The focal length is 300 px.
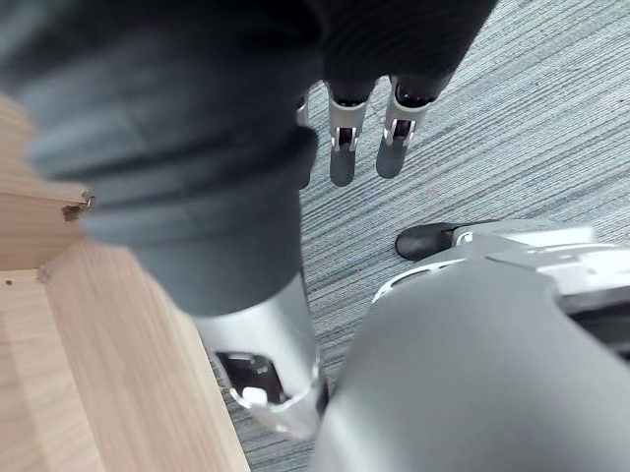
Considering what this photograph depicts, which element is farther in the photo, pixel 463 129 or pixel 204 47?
pixel 463 129

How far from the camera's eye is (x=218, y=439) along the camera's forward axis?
0.648 m

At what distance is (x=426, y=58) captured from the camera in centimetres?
7.2

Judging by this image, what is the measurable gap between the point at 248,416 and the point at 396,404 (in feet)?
2.387

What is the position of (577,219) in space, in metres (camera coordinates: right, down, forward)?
(0.454, -0.044, 0.500)

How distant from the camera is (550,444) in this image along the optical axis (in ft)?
0.185

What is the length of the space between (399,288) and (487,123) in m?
0.556

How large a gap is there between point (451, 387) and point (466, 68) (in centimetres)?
64.7

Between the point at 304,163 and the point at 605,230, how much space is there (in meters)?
0.650

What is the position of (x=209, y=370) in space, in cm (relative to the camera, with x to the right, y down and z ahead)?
(-22.6, 29.1, 70.5)

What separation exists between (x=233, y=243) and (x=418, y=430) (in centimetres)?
6.0

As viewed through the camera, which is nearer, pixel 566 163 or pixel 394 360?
pixel 394 360

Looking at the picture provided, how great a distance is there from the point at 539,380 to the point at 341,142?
0.486ft

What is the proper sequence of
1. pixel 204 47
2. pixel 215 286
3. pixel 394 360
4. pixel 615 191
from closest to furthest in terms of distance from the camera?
1. pixel 204 47
2. pixel 215 286
3. pixel 394 360
4. pixel 615 191

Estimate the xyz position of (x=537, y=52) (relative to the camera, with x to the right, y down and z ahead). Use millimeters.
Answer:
(401, -334, 514)

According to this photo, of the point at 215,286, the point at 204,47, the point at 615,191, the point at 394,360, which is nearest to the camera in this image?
the point at 204,47

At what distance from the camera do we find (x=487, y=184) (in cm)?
53.9

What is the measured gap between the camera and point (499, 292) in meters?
0.096

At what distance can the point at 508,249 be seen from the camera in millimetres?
206

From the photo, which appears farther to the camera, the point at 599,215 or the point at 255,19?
the point at 599,215

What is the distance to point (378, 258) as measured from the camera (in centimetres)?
59.8

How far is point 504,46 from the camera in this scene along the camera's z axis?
0.529 m

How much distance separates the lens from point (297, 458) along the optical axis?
65.8cm
